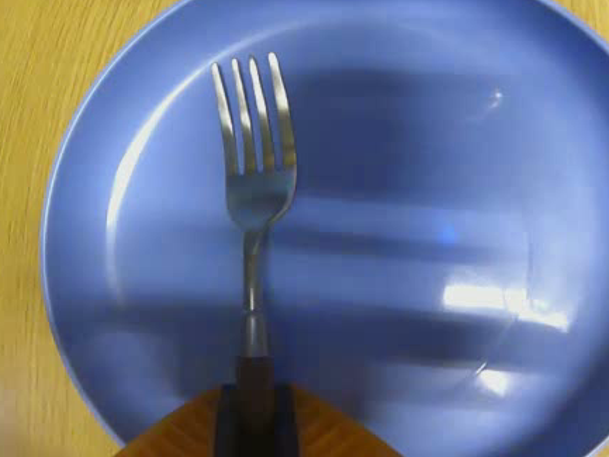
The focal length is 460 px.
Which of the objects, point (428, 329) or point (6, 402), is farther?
point (6, 402)

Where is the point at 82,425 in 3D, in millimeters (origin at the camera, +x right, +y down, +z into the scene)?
(-97, 103, 172)

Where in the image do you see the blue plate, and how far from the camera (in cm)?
(476, 114), 13.5 cm

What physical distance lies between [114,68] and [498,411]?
175 mm

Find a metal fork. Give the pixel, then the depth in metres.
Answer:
[255, 170], 0.145 metres

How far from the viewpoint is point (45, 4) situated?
0.190 metres

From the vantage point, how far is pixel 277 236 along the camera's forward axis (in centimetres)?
14.7

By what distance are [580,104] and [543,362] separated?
3.61 inches

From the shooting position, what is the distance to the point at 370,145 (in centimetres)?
14.2

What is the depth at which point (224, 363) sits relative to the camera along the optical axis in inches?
5.75

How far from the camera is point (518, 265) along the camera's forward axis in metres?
0.130

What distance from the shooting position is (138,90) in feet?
0.461

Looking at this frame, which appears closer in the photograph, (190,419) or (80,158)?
(190,419)

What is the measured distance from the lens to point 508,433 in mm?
124

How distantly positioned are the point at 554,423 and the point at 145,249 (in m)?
0.152

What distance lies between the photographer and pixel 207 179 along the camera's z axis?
152 millimetres

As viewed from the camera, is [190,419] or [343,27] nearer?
[190,419]

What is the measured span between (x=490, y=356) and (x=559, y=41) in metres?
0.111

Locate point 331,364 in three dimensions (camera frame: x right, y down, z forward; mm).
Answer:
(9, 49, 140)
